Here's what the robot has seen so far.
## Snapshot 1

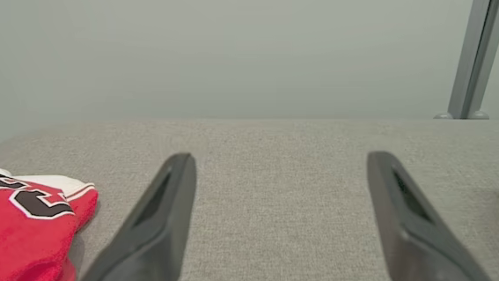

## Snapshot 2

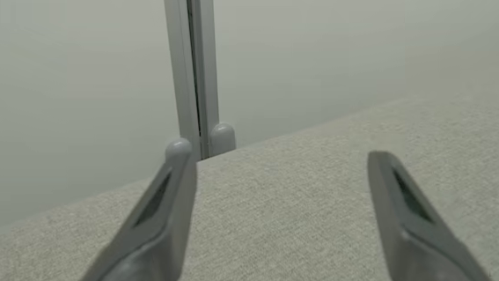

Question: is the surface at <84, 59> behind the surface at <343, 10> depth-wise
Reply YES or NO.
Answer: NO

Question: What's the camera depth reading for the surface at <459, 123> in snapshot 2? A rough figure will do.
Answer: About 38 cm

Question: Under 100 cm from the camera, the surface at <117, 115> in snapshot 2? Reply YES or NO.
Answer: YES

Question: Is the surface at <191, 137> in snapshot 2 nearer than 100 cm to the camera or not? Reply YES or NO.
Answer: YES

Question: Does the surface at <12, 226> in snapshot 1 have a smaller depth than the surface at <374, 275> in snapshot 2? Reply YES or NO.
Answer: NO

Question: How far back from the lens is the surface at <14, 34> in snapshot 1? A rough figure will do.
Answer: About 76 cm

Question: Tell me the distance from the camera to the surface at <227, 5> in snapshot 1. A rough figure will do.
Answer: About 71 cm

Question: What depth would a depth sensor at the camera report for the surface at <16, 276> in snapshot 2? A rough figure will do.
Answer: About 24 cm

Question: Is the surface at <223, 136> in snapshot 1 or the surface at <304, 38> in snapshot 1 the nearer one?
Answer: The surface at <223, 136> in snapshot 1

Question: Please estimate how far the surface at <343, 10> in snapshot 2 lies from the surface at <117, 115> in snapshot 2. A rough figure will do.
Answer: About 38 cm

